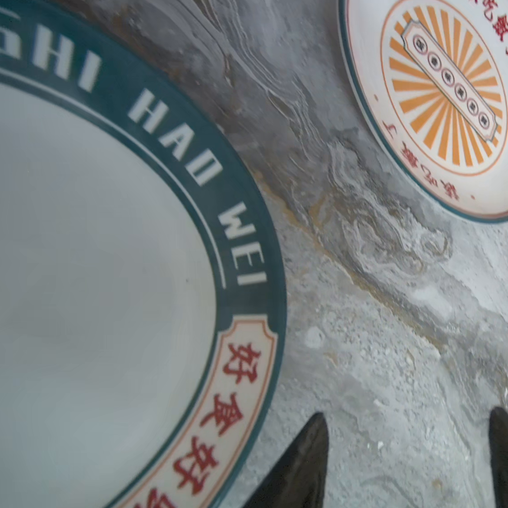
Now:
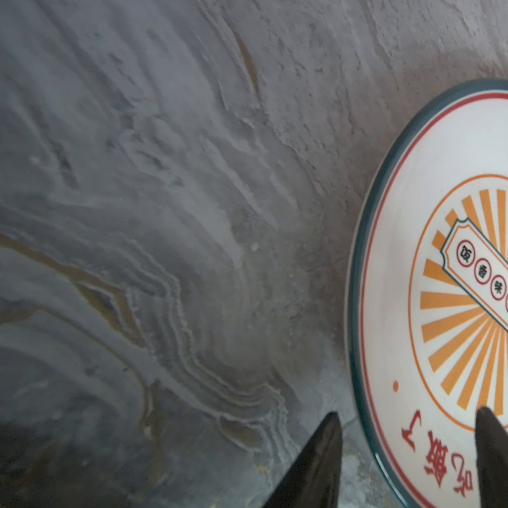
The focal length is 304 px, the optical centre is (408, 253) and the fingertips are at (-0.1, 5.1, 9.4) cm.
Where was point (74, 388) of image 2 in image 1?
[187, 40]
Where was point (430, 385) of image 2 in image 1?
[400, 117]
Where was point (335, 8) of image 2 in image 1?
out of view
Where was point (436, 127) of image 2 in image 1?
out of view
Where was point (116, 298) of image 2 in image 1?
out of view
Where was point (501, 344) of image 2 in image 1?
[454, 117]
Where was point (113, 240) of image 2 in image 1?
out of view
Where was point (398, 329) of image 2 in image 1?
[375, 73]
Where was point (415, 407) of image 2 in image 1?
[390, 121]
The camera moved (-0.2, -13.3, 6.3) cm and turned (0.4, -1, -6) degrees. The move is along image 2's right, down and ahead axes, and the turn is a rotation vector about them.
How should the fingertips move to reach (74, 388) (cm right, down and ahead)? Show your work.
In image 1: (187, 40)
Lens distortion: small, but non-square pixels can throw off triangulation
Depth ≈ 7.8 cm
Right of the camera ≈ -8.6 cm
Down from the camera ≈ 3.2 cm
From the fingertips = (right, down, depth) - fingertips = (-8.6, 3.2, 7.8) - (-0.1, 5.1, 9.4) = (-8.5, -1.9, -1.6) cm
Would closing now pinch that exact spot? no
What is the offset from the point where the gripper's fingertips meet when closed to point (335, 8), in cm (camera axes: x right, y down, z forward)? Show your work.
In image 1: out of view, so can't triangulate
Depth ≈ 12.2 cm
Right of the camera ≈ -2.9 cm
Down from the camera ≈ -9.2 cm
From the fingertips = (right, down, depth) - fingertips = (-2.9, -9.2, 12.2) - (-0.1, 5.1, 9.4) = (-2.8, -14.3, 2.8) cm
Would closing now pinch that exact spot? no
